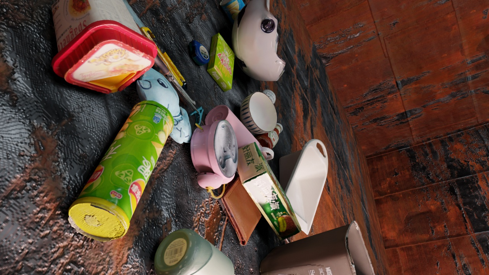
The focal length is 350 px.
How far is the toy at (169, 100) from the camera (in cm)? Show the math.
Edge pixels: (140, 76), (190, 138)
True size parallel to the image plane ~ 14.4 cm
Apparent size = sqrt((190 - 140)**2 + (138 - 76)**2) = 80 px
Depth = focal length * true size / apparent size = 350 * 14.4 / 80 = 63.0 cm
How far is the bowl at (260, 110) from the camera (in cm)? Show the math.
Edge pixels: (258, 91), (258, 134)
True size parallel to the image plane ~ 11.8 cm
Apparent size = 134 - 91 = 43 px
Depth = focal length * true size / apparent size = 350 * 11.8 / 43 = 96.0 cm
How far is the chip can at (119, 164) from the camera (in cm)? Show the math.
Edge pixels: (167, 109), (87, 236)
True size parallel to the image plane ~ 21.1 cm
Apparent size = sqrt((167 - 87)**2 + (236 - 109)**2) = 150 px
Depth = focal length * true size / apparent size = 350 * 21.1 / 150 = 49.2 cm
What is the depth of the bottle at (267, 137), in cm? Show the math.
Edge pixels: (258, 141), (282, 126)
True size parallel to the image plane ~ 8.6 cm
Apparent size = sqrt((282 - 258)**2 + (141 - 126)**2) = 28 px
Depth = focal length * true size / apparent size = 350 * 8.6 / 28 = 107.5 cm
